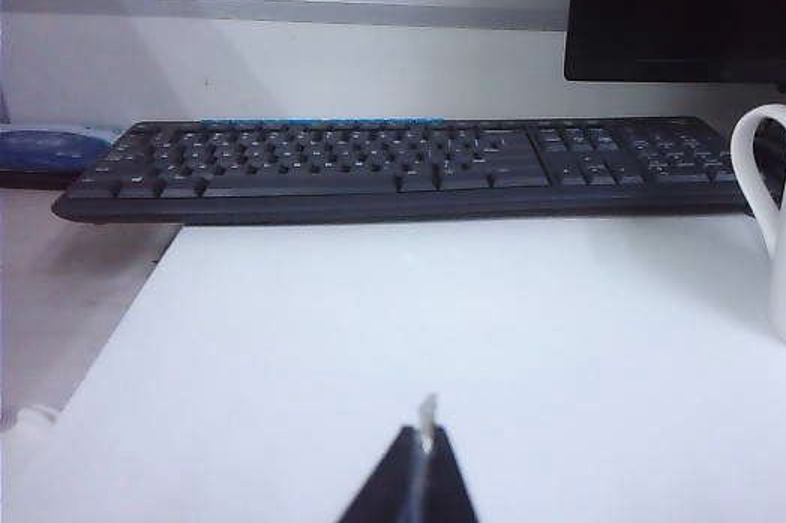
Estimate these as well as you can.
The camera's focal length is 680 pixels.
Please say distance from gripper finger tip until the keyboard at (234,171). Answer in cm.
approximately 35.6 cm

